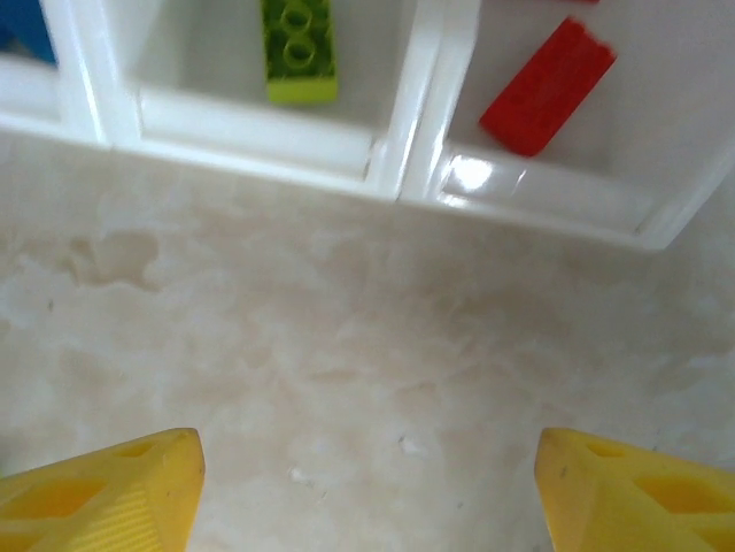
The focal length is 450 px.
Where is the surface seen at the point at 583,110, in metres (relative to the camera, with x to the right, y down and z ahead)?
(0.112, -0.088, 0.232)

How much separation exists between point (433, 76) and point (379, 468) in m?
0.164

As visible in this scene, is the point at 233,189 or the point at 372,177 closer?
the point at 372,177

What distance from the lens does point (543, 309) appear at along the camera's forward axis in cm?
22.1

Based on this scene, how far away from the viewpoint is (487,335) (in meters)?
0.216

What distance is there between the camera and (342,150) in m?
0.178

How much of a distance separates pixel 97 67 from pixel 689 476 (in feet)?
0.666

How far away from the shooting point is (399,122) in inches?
6.45

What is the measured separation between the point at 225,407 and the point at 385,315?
0.083 metres

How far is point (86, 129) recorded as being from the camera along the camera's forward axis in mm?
177

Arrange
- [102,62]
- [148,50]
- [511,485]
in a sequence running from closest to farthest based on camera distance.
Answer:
[102,62]
[148,50]
[511,485]

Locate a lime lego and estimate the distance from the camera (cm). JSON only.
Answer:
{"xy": [299, 46], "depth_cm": 20.0}

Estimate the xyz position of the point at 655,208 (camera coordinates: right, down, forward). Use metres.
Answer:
(0.118, -0.030, 0.183)

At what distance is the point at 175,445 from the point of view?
0.081m

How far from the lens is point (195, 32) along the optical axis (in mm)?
217

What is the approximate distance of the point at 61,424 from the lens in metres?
0.194

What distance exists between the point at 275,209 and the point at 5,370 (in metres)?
0.137

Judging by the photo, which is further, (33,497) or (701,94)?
(701,94)
